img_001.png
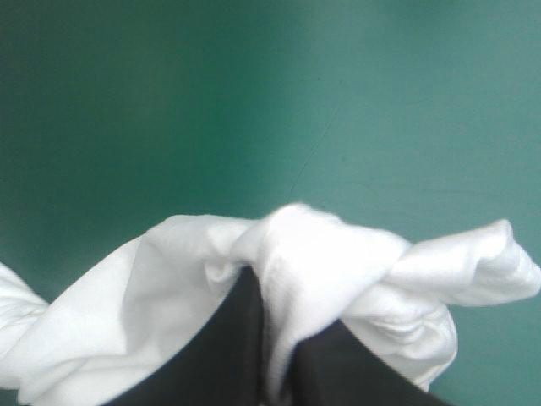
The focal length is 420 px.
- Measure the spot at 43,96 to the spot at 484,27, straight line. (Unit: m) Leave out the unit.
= 0.326
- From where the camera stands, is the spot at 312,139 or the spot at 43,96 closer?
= spot at 312,139
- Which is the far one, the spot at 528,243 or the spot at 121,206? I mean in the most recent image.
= spot at 121,206
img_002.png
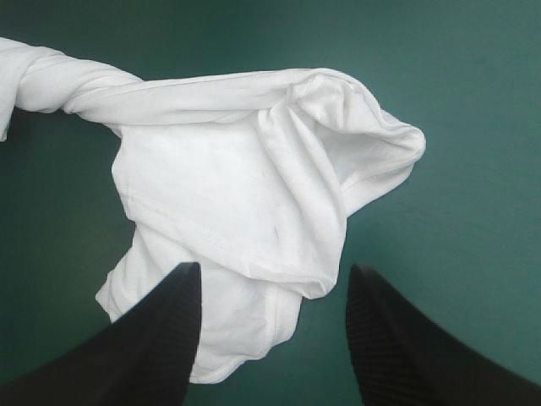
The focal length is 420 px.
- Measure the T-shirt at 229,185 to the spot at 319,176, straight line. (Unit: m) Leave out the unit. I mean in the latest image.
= 0.069
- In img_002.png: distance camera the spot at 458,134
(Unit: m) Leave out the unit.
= 0.302
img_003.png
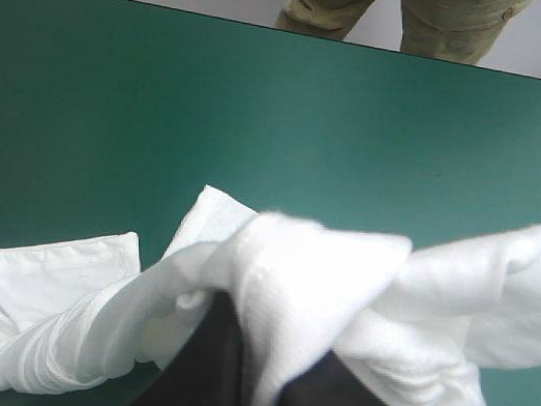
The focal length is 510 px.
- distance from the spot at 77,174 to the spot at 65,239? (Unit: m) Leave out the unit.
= 0.064
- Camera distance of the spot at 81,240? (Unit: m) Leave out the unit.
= 0.426
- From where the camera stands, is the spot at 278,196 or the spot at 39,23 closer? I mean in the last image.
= spot at 278,196
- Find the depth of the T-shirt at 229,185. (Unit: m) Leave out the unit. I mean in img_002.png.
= 0.320
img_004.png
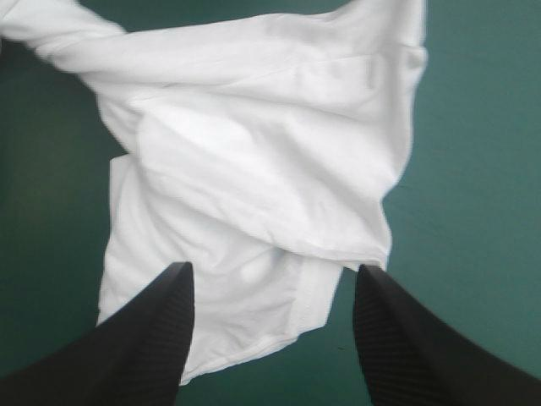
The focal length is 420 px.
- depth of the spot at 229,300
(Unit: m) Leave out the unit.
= 0.298
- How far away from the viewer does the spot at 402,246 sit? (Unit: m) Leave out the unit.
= 0.293
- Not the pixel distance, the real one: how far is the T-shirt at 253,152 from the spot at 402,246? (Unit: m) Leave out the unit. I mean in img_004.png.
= 0.123
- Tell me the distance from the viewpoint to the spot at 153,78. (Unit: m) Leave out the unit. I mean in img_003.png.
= 0.511
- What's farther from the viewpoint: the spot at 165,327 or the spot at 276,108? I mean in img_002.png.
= spot at 276,108
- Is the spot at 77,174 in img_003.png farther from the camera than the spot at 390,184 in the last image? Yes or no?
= yes
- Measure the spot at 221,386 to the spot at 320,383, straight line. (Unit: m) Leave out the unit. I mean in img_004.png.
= 0.070
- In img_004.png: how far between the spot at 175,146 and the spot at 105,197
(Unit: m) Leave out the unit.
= 0.070
